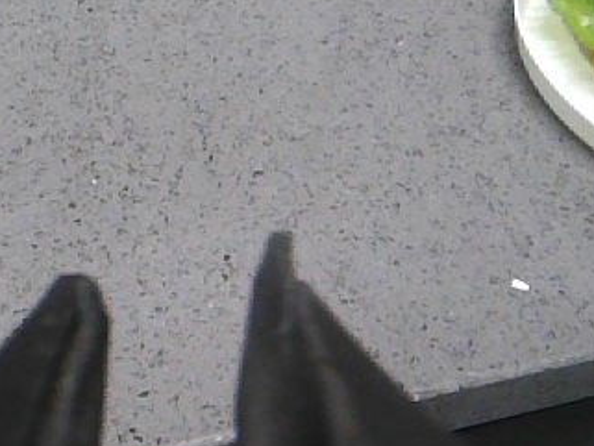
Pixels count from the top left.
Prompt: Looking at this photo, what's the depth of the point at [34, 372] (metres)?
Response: 0.090 metres

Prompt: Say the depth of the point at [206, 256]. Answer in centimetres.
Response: 32.7 centimetres

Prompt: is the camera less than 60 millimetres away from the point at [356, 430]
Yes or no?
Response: no

